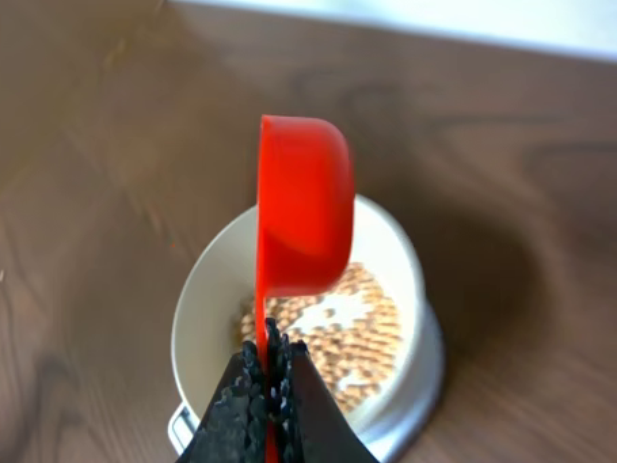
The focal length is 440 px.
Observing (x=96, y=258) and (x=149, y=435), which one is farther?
(x=96, y=258)

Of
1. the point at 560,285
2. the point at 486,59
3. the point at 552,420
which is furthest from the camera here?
the point at 486,59

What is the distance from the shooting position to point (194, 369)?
28.7 centimetres

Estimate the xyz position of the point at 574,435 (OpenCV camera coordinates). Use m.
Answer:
(0.149, 0.115, 0.267)

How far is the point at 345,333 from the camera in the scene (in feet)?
1.003

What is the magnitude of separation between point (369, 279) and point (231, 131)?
1.034 ft

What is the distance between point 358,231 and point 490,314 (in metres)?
0.109

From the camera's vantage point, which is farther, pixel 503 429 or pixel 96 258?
pixel 96 258

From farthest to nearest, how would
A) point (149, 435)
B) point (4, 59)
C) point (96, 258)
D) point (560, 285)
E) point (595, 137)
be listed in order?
point (4, 59) → point (96, 258) → point (149, 435) → point (595, 137) → point (560, 285)

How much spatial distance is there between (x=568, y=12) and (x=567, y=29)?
0.054 ft

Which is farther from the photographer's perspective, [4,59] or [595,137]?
[4,59]

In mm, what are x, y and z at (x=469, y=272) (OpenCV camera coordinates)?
(116, 30, 336)

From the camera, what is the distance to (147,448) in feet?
1.244

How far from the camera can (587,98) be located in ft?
1.194

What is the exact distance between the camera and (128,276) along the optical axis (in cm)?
50.3

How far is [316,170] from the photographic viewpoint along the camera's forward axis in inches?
4.93

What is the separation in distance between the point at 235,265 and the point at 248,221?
3.7 cm

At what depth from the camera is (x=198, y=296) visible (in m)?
0.315

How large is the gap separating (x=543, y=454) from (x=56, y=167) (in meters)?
0.778

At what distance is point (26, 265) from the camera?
2.032 feet

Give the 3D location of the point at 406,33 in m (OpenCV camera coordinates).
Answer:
(0.105, -0.216, 0.493)

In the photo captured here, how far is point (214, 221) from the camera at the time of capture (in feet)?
1.579

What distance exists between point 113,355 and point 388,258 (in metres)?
0.334
